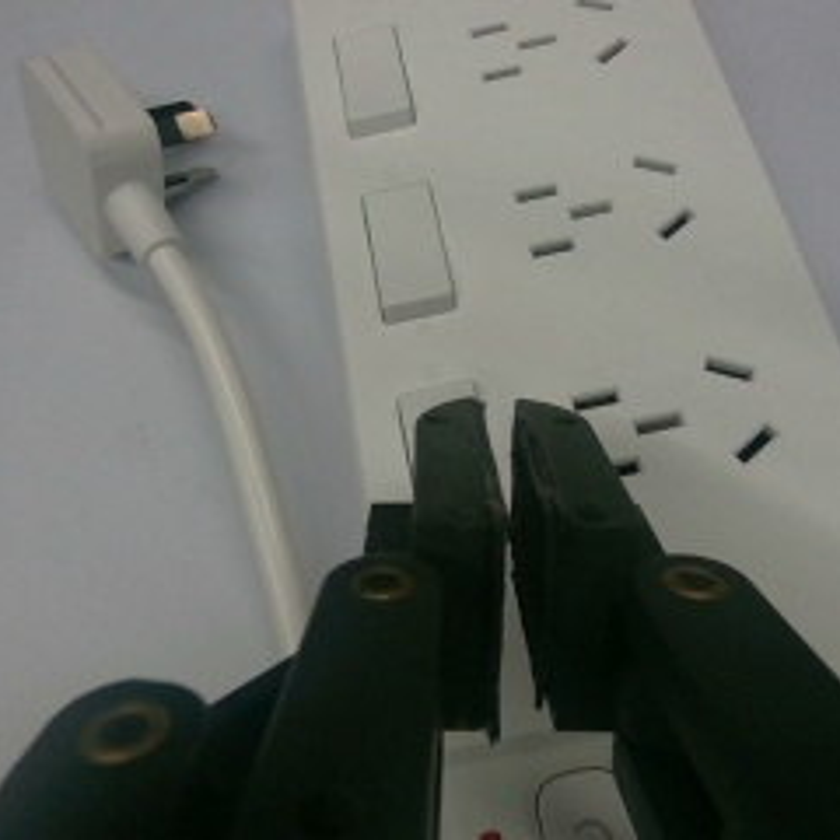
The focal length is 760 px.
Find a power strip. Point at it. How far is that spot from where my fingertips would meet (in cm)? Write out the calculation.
Where the fingertips would meet: at (489, 463), depth ≈ 11.2 cm
Power strip: at (568, 260), depth ≈ 14.0 cm
Forward = object depth - fingertip depth = 14.0 - 11.2 = 2.8 cm
Right of the fingertips ≈ 1.7 cm
Down from the fingertips ≈ -3.6 cm
Total distance = sqrt(forward^2 + right^2 + down^2) = sqrt(2.8^2 + 1.7^2 + (-3.6)^2) = 4.9 cm
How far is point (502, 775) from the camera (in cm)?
10.7
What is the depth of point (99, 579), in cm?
15.4
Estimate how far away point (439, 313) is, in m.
0.139
